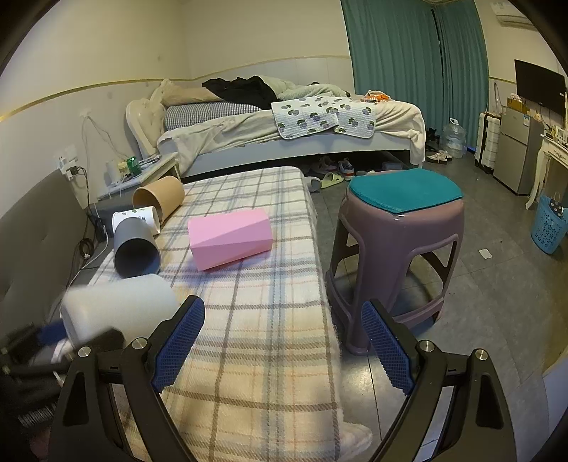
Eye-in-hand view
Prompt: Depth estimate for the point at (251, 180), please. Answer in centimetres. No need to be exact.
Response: 49 centimetres or so.

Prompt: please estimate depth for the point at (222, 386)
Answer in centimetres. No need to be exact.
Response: 15 centimetres or so.

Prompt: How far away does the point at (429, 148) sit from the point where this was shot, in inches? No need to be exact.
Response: 79 inches, roughly.

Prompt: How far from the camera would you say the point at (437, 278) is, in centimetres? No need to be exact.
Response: Its depth is about 77 centimetres.

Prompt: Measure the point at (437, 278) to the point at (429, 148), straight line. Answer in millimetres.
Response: It comes to 2063 millimetres.

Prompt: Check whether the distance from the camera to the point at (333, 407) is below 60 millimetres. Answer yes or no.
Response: no

